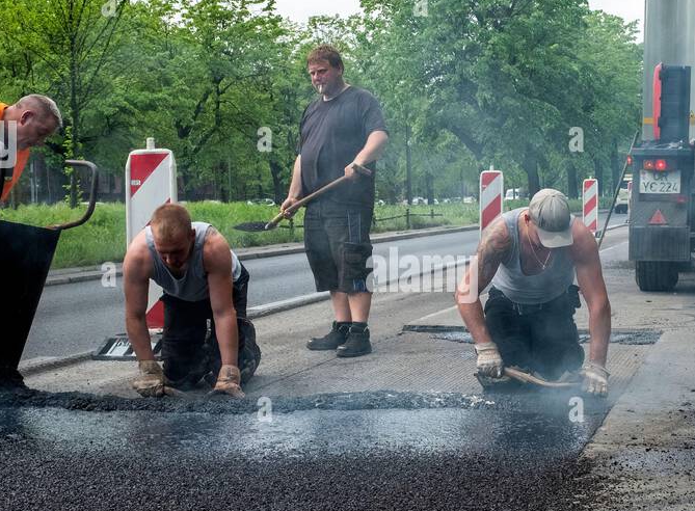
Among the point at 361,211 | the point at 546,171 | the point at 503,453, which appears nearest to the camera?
the point at 503,453

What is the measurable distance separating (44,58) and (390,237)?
10934 mm

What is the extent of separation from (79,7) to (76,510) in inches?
749

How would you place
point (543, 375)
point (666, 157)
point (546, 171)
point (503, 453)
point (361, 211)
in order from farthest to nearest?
1. point (546, 171)
2. point (666, 157)
3. point (361, 211)
4. point (543, 375)
5. point (503, 453)

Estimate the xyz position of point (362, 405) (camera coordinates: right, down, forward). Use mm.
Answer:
(79, 813, 6052)

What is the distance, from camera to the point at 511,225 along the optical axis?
19.8ft

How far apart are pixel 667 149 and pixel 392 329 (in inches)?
173

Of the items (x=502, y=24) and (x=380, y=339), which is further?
(x=502, y=24)

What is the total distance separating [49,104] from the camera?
634cm

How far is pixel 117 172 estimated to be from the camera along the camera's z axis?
143ft

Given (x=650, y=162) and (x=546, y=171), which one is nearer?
(x=650, y=162)

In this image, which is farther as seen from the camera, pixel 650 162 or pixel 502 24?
pixel 502 24

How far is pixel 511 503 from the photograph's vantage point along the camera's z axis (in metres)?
4.18

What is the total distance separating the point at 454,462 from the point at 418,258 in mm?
16082

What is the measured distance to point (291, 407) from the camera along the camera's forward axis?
6033 mm

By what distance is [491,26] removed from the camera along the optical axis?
147ft

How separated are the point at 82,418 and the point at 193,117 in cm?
3927

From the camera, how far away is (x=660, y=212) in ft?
39.8

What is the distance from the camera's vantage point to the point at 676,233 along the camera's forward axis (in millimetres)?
12068

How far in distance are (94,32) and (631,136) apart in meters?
43.7

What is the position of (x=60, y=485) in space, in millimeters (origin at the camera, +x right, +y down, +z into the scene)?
(-1141, 919, 4514)

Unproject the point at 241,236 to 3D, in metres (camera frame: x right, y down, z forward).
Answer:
(-2.53, -0.45, 27.31)

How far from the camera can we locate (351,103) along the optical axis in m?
8.17
